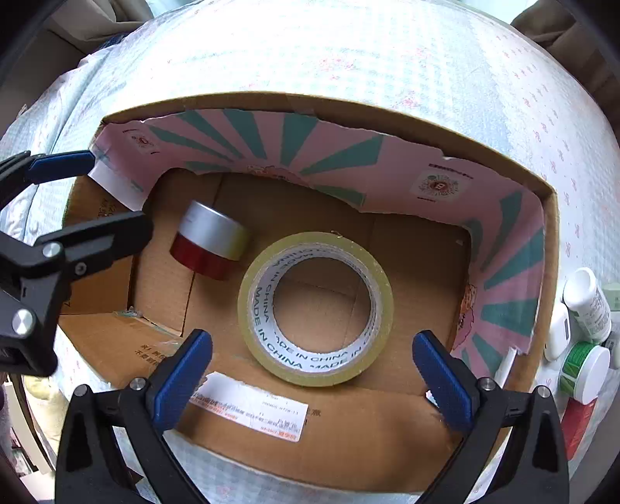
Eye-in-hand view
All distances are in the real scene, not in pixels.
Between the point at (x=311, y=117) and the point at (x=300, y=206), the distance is 8.7 cm.
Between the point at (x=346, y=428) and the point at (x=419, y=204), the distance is 14.4 cm.
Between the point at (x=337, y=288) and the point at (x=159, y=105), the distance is 17.7 cm.
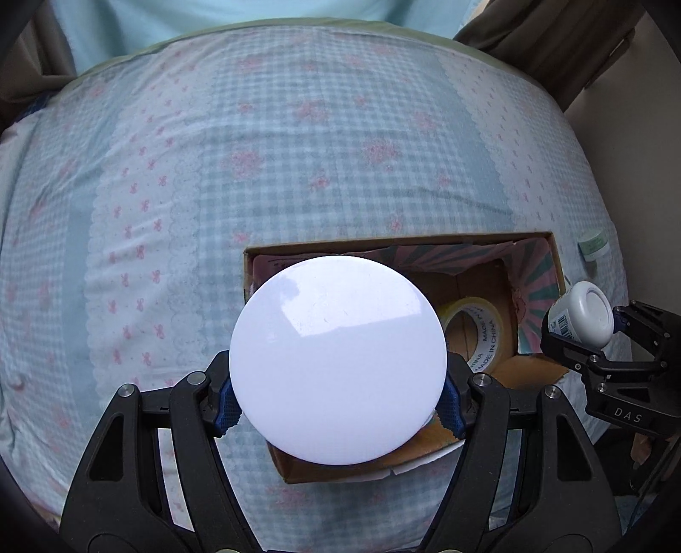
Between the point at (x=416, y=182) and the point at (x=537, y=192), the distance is 26.0 cm.
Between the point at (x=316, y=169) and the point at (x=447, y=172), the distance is 17.7 cm.
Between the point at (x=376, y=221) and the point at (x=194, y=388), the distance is 25.5 cm.
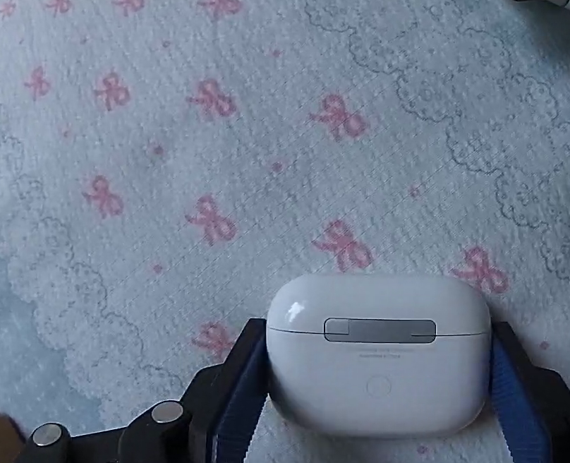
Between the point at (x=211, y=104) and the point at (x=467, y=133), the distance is 7.7 cm.
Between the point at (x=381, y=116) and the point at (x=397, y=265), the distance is 4.3 cm.
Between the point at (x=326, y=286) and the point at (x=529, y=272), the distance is 5.7 cm.
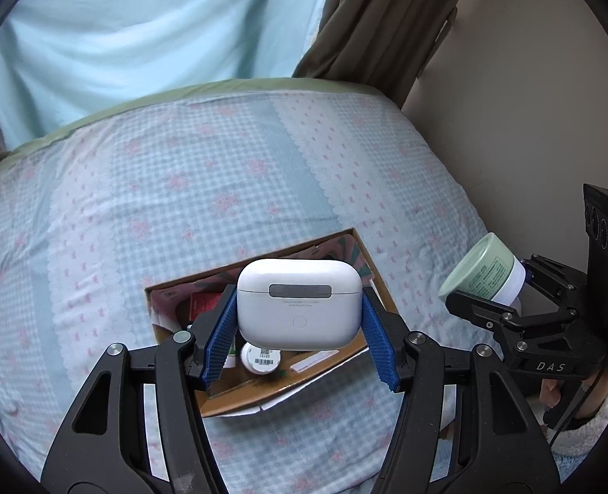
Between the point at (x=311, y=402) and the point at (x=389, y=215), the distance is 41.8 cm.
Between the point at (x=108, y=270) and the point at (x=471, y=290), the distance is 48.4 cm.
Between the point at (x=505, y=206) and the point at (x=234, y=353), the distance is 94.4 cm.
